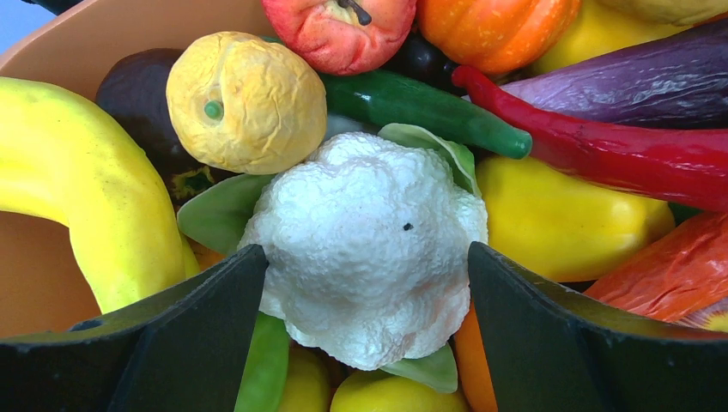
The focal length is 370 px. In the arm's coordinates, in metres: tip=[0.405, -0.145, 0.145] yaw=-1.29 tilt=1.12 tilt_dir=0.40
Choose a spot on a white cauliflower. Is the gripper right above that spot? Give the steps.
White cauliflower: pixel (365, 257)
Spot straight below the gripper: (365, 253)
Gap right in the picture ~ 0.002 m
Gap up in the picture ~ -0.002 m
Picture right, in the arm's axes = (cos(yaw), sin(yaw)) = (cos(-1.29), sin(-1.29)) = (0.277, -0.961)
Picture up, in the arm's axes = (-sin(yaw), cos(yaw)) = (0.961, 0.277)
Move = gap right * picture right + gap up * picture up = 0.002 * (0.277, -0.961) + (-0.002) * (0.961, 0.277) = (-0.001, -0.002) m
New position = tip + move = (0.405, -0.145) + (-0.001, -0.002) = (0.404, -0.147) m
Distance to move = sqrt((-0.001)**2 + (-0.002)**2) = 0.002 m
Lined up (within 0.02 m)? 0.002 < 0.02, so yes
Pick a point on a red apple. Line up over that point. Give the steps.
Red apple: pixel (339, 26)
Spot straight below the gripper: (365, 253)
Gap right in the picture ~ -0.003 m
Gap up in the picture ~ 0.086 m
Picture right, in the arm's axes = (cos(yaw), sin(yaw)) = (cos(-1.29), sin(-1.29)) = (0.277, -0.961)
Picture up, in the arm's axes = (-sin(yaw), cos(yaw)) = (0.961, 0.277)
Move = gap right * picture right + gap up * picture up = -0.003 * (0.277, -0.961) + 0.086 * (0.961, 0.277) = (0.082, 0.027) m
New position = tip + move = (0.405, -0.145) + (0.082, 0.027) = (0.487, -0.118) m
Distance to move = sqrt(0.082**2 + 0.027**2) = 0.086 m
Lined up already (within 0.02 m)? 0.086 >= 0.02, so no
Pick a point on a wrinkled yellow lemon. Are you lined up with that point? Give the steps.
Wrinkled yellow lemon: pixel (245, 99)
Spot straight below the gripper: (365, 253)
Gap right in the picture ~ -0.033 m
Gap up in the picture ~ 0.052 m
Picture right, in the arm's axes = (cos(yaw), sin(yaw)) = (cos(-1.29), sin(-1.29)) = (0.277, -0.961)
Picture up, in the arm's axes = (-sin(yaw), cos(yaw)) = (0.961, 0.277)
Move = gap right * picture right + gap up * picture up = -0.033 * (0.277, -0.961) + 0.052 * (0.961, 0.277) = (0.041, 0.046) m
New position = tip + move = (0.405, -0.145) + (0.041, 0.046) = (0.446, -0.099) m
Distance to move = sqrt(0.041**2 + 0.046**2) = 0.062 m
Lined up (within 0.02 m)? 0.062 >= 0.02, so no
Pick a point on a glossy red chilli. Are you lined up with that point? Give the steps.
Glossy red chilli: pixel (601, 150)
Spot straight below the gripper: (365, 253)
Gap right in the picture ~ 0.086 m
Gap up in the picture ~ 0.032 m
Picture right, in the arm's axes = (cos(yaw), sin(yaw)) = (cos(-1.29), sin(-1.29)) = (0.277, -0.961)
Picture up, in the arm's axes = (-sin(yaw), cos(yaw)) = (0.961, 0.277)
Move = gap right * picture right + gap up * picture up = 0.086 * (0.277, -0.961) + 0.032 * (0.961, 0.277) = (0.055, -0.074) m
New position = tip + move = (0.405, -0.145) + (0.055, -0.074) = (0.460, -0.219) m
Distance to move = sqrt(0.055**2 + (-0.074)**2) = 0.092 m
Lined up (within 0.02 m)? 0.092 >= 0.02, so no
